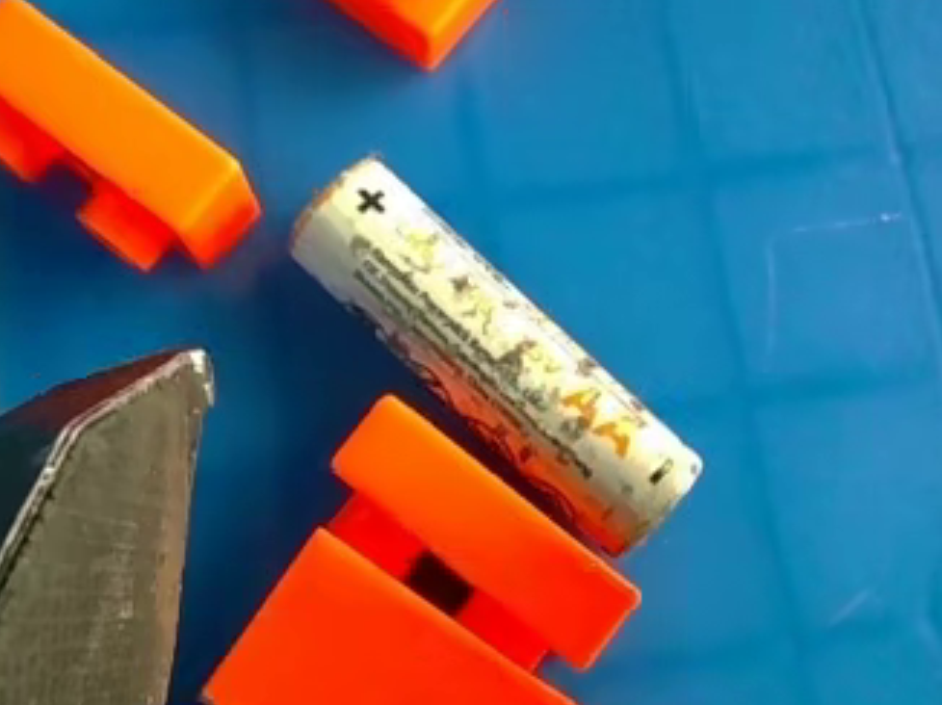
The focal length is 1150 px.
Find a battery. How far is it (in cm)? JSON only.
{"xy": [596, 455], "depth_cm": 11.1}
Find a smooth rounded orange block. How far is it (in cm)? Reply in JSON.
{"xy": [56, 102], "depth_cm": 11.3}
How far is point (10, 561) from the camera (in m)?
0.06
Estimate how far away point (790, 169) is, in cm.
13.5
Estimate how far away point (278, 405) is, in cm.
12.3
